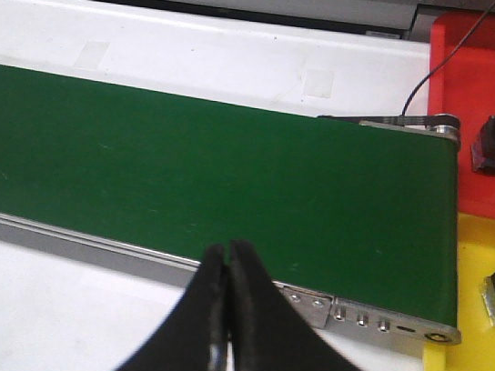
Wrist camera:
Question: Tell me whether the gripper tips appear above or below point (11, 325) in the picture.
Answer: In the picture, the gripper tips are above point (11, 325).

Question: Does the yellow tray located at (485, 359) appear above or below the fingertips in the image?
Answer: The yellow tray located at (485, 359) appears below the fingertips in the image.

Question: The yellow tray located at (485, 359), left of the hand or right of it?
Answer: The yellow tray lies to the gripper's right.

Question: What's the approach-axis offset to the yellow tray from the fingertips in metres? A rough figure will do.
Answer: The axial distance from the jaws to the yellow tray is 0.16 m.

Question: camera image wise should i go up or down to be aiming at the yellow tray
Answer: For the jaws to point directly at the yellow tray, the camera frame direction is down.

